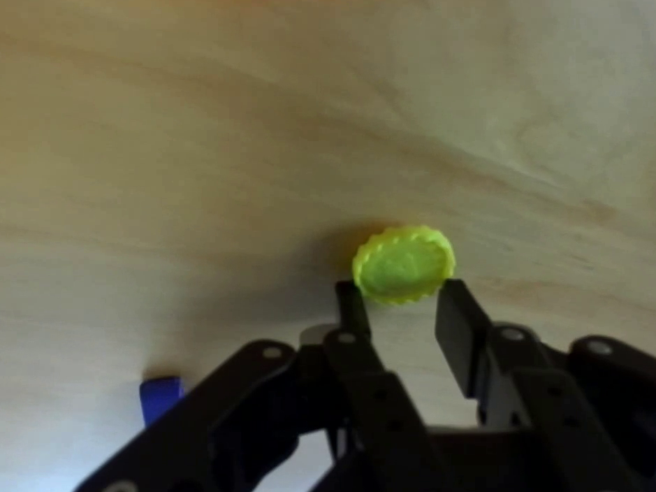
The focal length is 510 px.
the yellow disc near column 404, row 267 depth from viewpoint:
16.5 centimetres.
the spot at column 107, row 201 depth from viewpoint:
13.8 centimetres.
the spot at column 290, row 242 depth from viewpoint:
15.7 centimetres.
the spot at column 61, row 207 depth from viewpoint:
13.7 centimetres.
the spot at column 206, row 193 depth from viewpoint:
14.2 centimetres.
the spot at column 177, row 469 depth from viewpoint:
8.3 centimetres.
